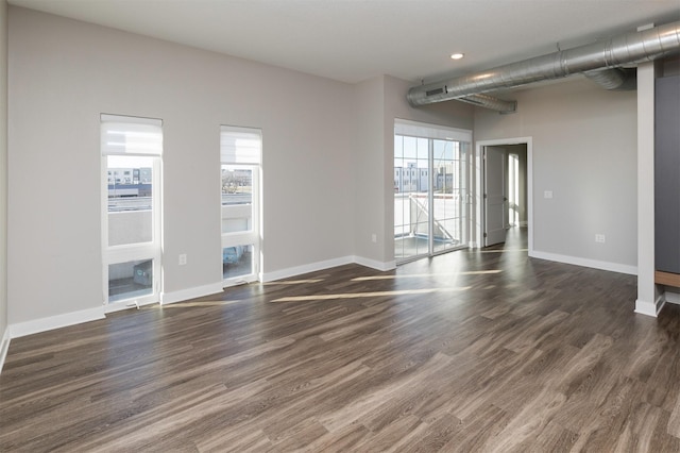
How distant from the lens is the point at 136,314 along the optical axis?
3871mm

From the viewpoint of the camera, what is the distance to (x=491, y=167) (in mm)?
7340

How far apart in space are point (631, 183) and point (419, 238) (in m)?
3.08

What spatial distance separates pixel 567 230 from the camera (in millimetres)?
5973

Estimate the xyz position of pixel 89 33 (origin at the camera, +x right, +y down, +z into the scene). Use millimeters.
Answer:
(-2383, -1837, 3592)

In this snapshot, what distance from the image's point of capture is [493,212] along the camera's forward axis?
753 centimetres

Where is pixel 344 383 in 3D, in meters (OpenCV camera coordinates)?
(0.03, 1.05, 2.52)

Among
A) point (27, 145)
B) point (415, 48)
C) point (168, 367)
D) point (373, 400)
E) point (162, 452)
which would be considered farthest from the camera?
point (415, 48)

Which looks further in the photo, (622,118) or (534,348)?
(622,118)

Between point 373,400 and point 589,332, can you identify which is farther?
point 589,332

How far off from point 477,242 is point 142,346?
603 cm

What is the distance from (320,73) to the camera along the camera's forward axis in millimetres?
5336

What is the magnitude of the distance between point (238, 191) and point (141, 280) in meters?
1.53

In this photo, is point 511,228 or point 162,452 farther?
point 511,228

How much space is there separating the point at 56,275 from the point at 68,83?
1789 mm

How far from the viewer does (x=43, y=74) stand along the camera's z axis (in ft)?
11.0

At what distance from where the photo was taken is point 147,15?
11.3 ft

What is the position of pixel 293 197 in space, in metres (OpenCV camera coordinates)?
(-0.65, -0.41, 5.30)

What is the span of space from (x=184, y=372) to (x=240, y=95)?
10.9 ft

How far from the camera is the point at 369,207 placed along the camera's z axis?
5.83 metres

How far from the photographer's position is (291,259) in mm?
5355

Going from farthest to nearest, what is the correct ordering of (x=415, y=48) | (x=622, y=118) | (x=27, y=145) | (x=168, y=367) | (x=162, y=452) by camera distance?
(x=622, y=118), (x=415, y=48), (x=27, y=145), (x=168, y=367), (x=162, y=452)

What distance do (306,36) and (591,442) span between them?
403 cm
